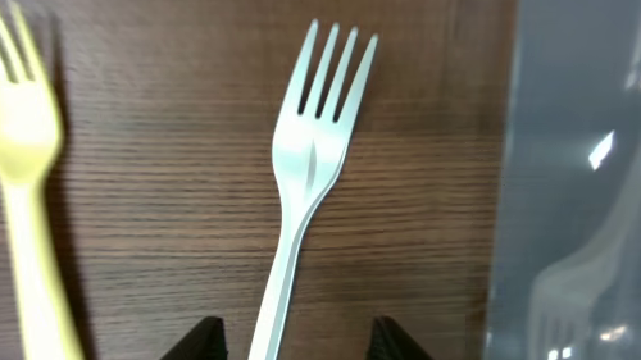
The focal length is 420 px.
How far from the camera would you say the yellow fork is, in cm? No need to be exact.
14 centimetres
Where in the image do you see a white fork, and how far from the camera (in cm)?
(308, 201), 15 centimetres
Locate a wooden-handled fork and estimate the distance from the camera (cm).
This image doesn't seem to have a wooden-handled fork in it.
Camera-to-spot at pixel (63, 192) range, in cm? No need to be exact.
15 centimetres
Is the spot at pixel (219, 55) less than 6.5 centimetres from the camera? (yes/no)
No
